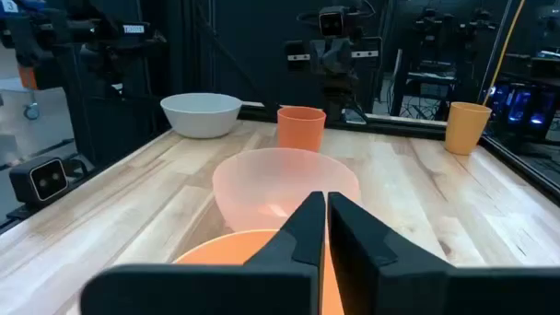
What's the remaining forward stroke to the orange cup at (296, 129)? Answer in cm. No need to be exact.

38 cm

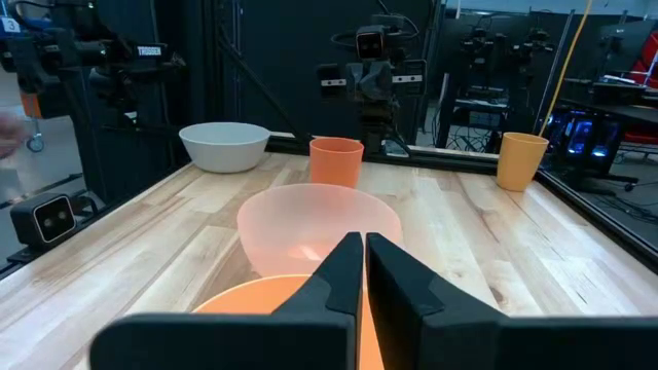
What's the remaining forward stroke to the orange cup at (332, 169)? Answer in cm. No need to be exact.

38 cm

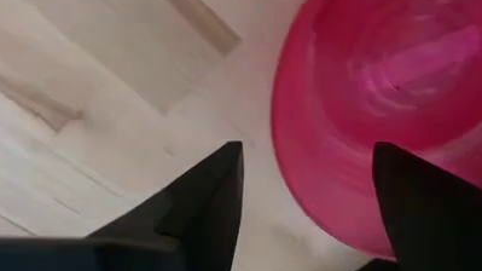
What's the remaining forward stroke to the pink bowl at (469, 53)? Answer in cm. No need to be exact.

5 cm

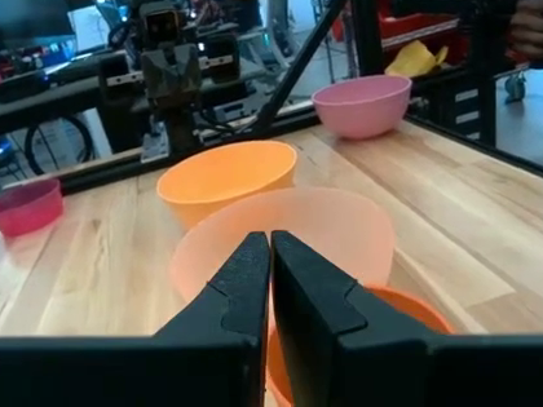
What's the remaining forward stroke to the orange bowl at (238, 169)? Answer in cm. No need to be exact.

43 cm

